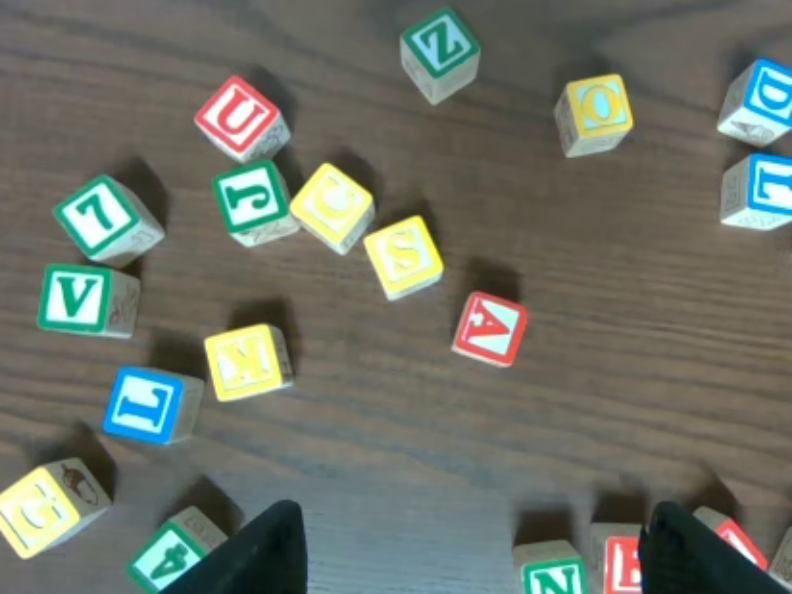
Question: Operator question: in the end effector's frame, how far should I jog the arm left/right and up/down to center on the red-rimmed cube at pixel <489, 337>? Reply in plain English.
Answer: Aligning the claw with the red-rimmed cube at pixel <489, 337> in the gripper frame takes 1.0cm right and 6.7cm down.

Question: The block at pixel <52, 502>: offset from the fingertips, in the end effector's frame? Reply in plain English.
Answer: The TCP reaches the block at pixel <52, 502> after a tool-frame translation of 18.4cm left, 12.2cm down and 13.9cm forward.

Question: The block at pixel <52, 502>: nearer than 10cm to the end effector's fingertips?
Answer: No.

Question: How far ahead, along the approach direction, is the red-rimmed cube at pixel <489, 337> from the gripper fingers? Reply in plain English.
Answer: The axial distance from the jaws to the red-rimmed cube at pixel <489, 337> is 19.3cm.

